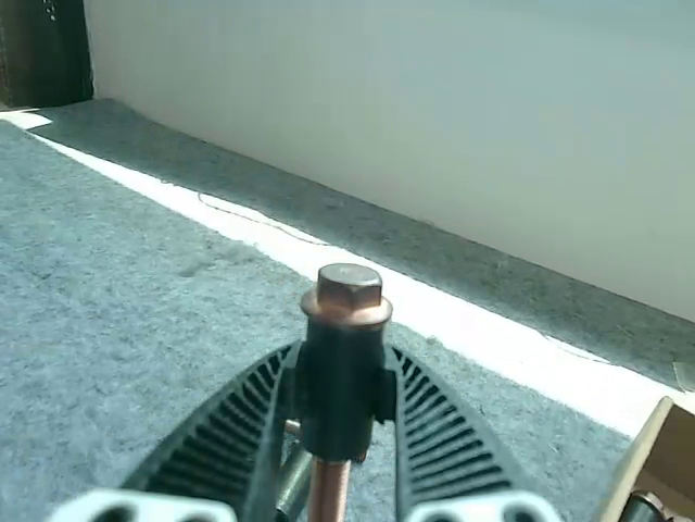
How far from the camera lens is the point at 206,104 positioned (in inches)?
24.33

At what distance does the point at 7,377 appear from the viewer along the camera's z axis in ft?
0.888

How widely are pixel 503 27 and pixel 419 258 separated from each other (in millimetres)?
211

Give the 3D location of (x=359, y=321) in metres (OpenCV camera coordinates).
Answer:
(0.000, 0.013, 0.108)

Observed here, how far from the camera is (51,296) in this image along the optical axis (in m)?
0.335

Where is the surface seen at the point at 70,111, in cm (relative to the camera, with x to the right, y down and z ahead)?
(-38.7, -20.0, 65.5)

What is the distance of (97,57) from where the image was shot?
68.6cm

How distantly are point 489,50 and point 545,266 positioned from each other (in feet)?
0.676

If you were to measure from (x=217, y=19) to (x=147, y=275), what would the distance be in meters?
0.345

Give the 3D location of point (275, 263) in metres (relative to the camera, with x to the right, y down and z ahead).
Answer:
(-0.071, 0.002, 0.409)

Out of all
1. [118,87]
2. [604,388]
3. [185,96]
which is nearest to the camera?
[604,388]

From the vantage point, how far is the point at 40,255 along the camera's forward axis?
0.373 m

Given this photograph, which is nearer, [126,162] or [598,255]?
[598,255]

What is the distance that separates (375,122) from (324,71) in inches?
3.07

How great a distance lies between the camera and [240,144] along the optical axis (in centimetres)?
61.4

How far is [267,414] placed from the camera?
0.098 m

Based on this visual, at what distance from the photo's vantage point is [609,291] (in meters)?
0.451

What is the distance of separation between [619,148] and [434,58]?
18.2cm

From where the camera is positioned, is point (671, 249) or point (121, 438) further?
point (671, 249)

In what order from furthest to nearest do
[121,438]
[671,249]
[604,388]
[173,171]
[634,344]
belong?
[173,171]
[671,249]
[634,344]
[604,388]
[121,438]

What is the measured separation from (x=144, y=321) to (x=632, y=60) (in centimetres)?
41.3

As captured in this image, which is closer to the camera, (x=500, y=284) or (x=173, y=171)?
(x=500, y=284)

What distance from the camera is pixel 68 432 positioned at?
248 millimetres
